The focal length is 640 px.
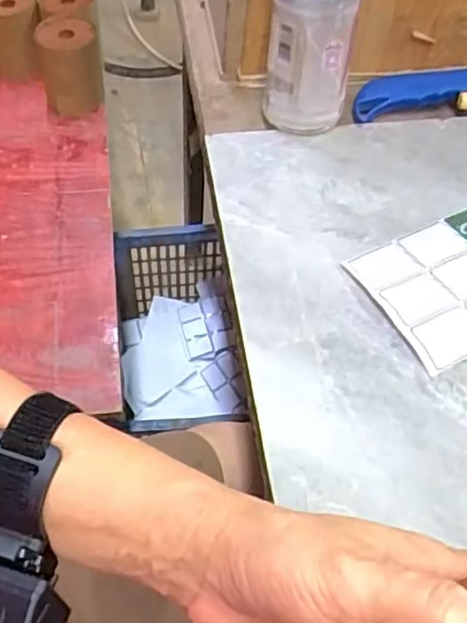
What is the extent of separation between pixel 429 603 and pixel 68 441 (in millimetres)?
152

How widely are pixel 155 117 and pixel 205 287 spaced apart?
629 millimetres

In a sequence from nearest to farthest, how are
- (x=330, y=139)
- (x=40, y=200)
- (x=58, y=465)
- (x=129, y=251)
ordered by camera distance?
(x=58, y=465), (x=330, y=139), (x=40, y=200), (x=129, y=251)

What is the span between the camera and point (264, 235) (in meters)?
0.480

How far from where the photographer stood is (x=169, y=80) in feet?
5.460

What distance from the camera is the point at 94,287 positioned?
744 mm

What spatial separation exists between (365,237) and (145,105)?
126.6 centimetres

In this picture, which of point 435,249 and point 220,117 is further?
point 220,117

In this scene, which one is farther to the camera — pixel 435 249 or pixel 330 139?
pixel 330 139

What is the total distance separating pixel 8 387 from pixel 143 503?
0.274 ft

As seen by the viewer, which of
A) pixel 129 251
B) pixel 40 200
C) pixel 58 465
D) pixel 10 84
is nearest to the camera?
pixel 58 465

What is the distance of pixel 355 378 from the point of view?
0.416 m

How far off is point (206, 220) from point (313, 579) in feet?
2.880

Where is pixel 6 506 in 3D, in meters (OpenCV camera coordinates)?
(-0.095, 0.082, 0.262)

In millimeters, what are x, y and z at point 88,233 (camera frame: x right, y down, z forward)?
(-185, -99, 802)

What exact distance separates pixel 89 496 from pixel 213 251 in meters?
0.845

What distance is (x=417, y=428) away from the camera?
402mm

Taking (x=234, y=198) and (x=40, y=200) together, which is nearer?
(x=234, y=198)

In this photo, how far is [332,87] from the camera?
1.696 feet

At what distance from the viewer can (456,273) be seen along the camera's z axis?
46.3cm

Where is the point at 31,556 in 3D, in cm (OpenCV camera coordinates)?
(-8.7, 10.5, 26.9)

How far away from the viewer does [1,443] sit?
10.56 inches

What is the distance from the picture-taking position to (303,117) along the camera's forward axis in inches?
20.83
